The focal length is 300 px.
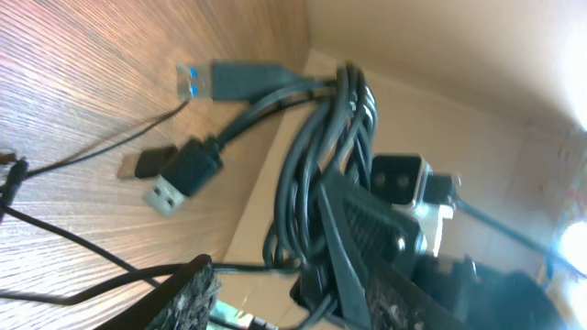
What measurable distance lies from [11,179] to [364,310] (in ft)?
0.82

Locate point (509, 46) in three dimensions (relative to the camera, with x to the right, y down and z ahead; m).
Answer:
(0.413, -0.229, 0.563)

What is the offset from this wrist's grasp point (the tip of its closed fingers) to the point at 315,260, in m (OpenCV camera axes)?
(0.012, 0.014, 0.055)

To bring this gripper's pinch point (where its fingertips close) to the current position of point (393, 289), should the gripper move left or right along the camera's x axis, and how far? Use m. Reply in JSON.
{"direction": "right", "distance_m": 0.025}

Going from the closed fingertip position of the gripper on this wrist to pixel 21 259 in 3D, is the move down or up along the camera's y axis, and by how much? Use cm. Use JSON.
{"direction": "down", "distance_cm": 4.3}

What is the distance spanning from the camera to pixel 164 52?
1.000 feet

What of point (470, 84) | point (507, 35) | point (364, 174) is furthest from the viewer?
point (470, 84)

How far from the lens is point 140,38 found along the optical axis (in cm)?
26.9

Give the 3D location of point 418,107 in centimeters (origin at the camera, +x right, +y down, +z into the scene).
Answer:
(34.5, -16.1, 82.2)

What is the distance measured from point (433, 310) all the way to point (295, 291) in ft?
0.50

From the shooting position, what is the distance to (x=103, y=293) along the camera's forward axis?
0.36 metres

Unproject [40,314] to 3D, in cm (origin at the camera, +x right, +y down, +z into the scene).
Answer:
(-24.2, 14.3, 28.2)

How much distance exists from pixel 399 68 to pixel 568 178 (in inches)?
20.92

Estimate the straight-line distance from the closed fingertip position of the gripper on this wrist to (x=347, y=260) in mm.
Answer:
53

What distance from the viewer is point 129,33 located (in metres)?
0.26

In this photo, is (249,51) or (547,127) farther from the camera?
(547,127)

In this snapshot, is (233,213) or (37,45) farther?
(233,213)

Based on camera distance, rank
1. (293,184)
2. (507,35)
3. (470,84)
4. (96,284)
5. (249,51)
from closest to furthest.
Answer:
(293,184), (96,284), (249,51), (507,35), (470,84)

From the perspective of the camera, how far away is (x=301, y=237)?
140 mm

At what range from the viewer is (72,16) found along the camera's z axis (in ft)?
0.68

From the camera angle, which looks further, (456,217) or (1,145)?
(456,217)

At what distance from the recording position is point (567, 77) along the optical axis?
586mm

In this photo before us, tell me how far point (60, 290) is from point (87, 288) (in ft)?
0.14

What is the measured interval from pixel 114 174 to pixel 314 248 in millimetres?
253

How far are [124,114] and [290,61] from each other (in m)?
0.50

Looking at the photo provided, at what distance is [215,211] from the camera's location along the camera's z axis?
2.062ft

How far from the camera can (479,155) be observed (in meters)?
0.80
